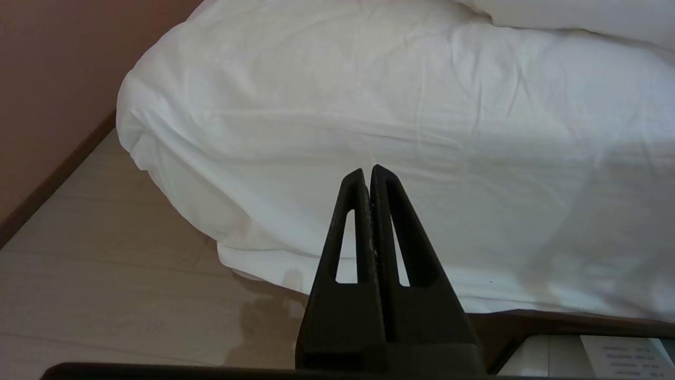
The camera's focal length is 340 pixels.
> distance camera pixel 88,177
approx. 1.101m
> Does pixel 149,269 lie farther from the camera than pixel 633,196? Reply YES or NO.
YES
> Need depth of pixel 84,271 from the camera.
approx. 0.893m
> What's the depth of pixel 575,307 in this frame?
approx. 0.423m
